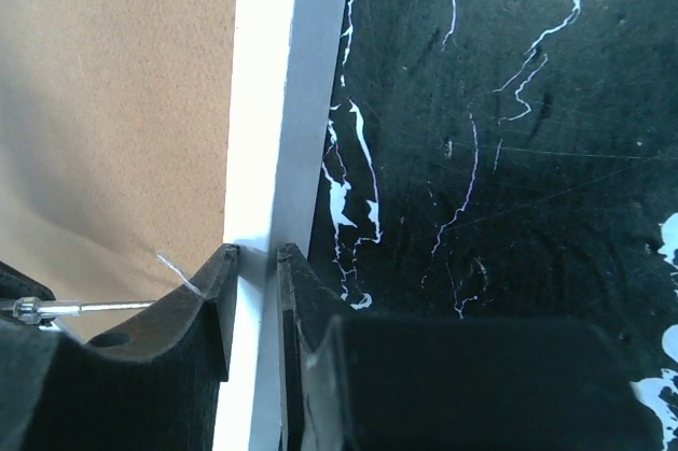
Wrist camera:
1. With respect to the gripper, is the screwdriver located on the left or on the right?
left
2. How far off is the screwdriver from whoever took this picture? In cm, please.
17.2cm
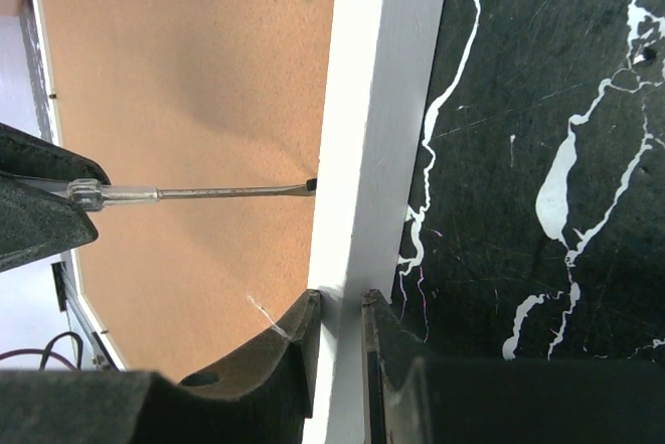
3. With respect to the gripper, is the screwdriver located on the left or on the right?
left
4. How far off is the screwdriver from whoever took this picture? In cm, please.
12.5cm
